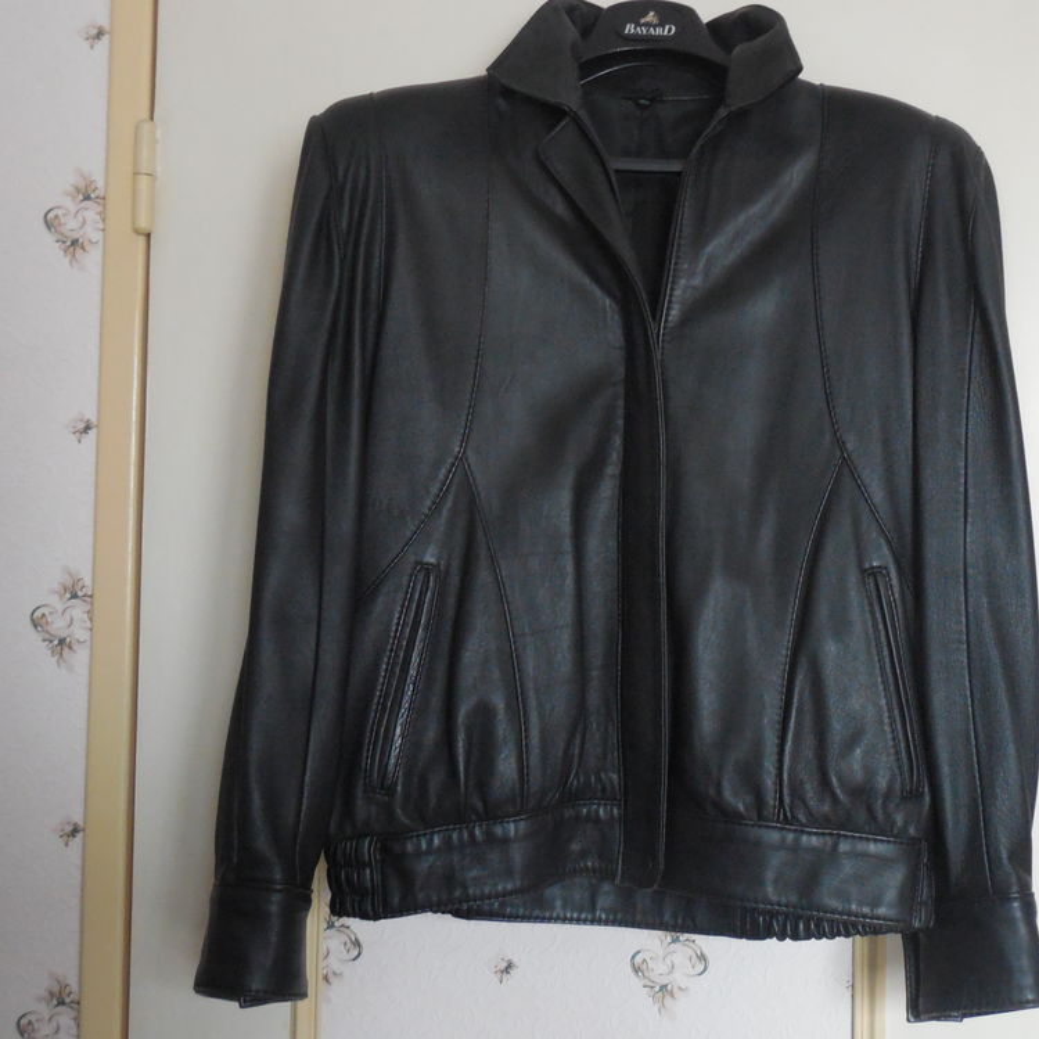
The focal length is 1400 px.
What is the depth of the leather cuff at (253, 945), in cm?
104.0
